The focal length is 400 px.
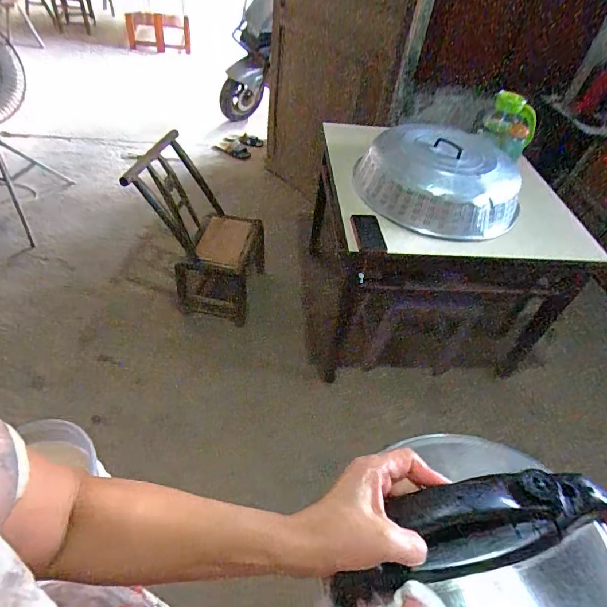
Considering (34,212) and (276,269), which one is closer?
(276,269)

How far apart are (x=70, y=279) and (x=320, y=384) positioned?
1220 millimetres

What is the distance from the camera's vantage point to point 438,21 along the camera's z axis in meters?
1.937

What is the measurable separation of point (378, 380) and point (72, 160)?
2057 millimetres

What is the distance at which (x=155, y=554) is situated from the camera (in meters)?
0.320

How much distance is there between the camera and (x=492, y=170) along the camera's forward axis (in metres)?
1.120

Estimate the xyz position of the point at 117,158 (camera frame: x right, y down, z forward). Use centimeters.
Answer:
(-108.0, -84.6, 235.3)

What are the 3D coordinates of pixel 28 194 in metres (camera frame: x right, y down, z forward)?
(-1.336, -0.528, 1.963)

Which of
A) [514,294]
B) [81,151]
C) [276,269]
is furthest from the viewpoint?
[81,151]

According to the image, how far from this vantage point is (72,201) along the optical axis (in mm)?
2035

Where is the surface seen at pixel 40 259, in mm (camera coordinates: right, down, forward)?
(-1159, -196, 1782)

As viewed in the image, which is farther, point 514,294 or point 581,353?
point 581,353

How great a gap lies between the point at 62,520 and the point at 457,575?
31.6 cm

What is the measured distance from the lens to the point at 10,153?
6.266 feet

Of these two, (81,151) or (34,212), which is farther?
(81,151)

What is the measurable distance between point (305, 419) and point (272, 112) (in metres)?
1.547

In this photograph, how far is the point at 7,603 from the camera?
0.195 meters

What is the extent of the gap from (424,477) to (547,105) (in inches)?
89.89

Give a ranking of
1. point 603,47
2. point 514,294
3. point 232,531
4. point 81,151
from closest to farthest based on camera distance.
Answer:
point 232,531
point 514,294
point 603,47
point 81,151

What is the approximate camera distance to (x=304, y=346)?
1.620 meters

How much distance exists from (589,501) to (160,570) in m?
0.378

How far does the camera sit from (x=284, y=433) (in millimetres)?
1766

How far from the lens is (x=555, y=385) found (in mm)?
1667
